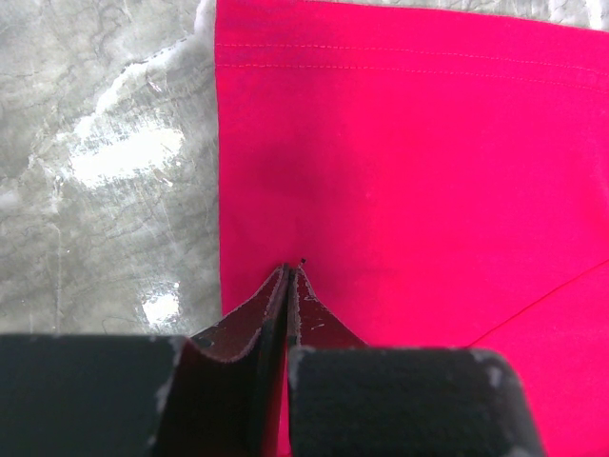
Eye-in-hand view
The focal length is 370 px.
Could you estimate how far the point at (407, 272) is from the camera?
Answer: It's 16.1cm away.
How far away does the point at (233, 140) sit from the point where this was shot?
Answer: About 13.5cm from the camera.
which one is more distant the point at (500, 242) or the point at (275, 27)
Answer: The point at (500, 242) is farther.
Give the depth of the point at (136, 266) relative to the camera.
Answer: 13.9cm or so.
